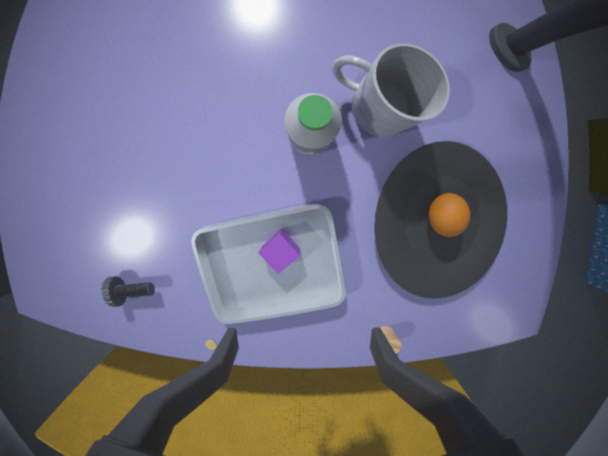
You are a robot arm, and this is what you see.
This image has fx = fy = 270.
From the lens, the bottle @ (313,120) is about 0.22 m away.
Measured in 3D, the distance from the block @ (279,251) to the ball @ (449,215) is 0.21 m.
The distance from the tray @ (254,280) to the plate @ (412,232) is 0.23 m.
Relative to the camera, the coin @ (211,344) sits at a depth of 0.38 m.
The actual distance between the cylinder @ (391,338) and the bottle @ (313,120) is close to 0.30 m.
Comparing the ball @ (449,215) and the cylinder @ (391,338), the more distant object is the cylinder.
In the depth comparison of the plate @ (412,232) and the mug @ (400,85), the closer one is the mug.
